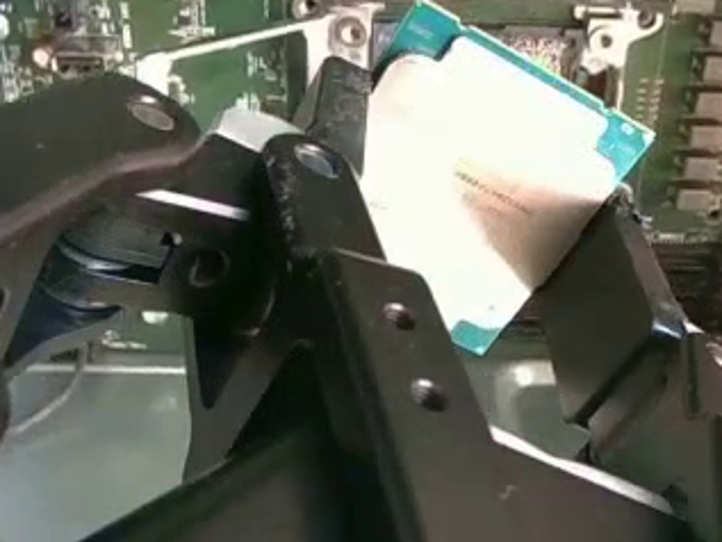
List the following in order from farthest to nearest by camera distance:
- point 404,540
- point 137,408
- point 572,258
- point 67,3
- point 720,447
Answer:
point 137,408 → point 67,3 → point 572,258 → point 720,447 → point 404,540

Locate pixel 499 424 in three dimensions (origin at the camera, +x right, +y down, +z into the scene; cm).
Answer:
(4.4, 4.8, 28.4)

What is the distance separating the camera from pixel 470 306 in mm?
155

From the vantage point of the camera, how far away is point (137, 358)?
0.31 m

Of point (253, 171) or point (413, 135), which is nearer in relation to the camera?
point (253, 171)

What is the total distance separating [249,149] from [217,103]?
0.15 m

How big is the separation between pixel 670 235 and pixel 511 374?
0.230 feet

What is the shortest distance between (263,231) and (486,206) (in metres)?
0.05

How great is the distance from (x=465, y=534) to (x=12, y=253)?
0.159 feet

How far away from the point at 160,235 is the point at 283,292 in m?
0.02

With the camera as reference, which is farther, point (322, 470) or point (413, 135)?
point (413, 135)

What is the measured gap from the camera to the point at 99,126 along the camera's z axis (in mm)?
100

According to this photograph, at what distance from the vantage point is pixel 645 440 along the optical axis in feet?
0.36

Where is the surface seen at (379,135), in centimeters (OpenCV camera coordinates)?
(0.3, -2.1, 13.9)

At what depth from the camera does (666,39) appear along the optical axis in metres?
0.25

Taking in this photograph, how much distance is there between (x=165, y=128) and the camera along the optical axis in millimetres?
105

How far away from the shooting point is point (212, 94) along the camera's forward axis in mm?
263

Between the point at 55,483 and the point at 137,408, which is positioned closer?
the point at 55,483

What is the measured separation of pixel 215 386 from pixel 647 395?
0.190ft

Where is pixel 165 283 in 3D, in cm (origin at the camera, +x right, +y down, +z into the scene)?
(-2.2, 0.1, 10.5)

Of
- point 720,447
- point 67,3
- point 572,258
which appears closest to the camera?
point 720,447

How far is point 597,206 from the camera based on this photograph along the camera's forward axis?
144mm

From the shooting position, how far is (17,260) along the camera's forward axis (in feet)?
0.28
